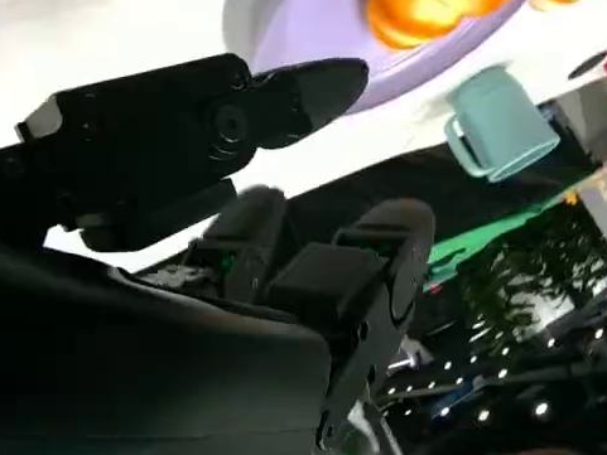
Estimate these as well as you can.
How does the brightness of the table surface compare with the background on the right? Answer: The table surface is very bright and washed out, while the background is much darker and dotted with small lights.
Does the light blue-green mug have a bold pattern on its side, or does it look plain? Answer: The side of the mug looks plain, with no bold pattern.
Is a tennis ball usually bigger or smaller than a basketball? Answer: A tennis ball is much smaller than a basketball.
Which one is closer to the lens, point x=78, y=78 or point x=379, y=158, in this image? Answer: point x=78, y=78
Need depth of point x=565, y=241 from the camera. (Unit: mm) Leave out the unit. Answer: 4120
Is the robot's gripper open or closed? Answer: The gripper is open, with a gap between its dark fingers.
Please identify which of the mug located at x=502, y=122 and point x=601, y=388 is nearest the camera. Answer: mug located at x=502, y=122
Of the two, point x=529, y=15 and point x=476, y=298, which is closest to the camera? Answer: point x=529, y=15
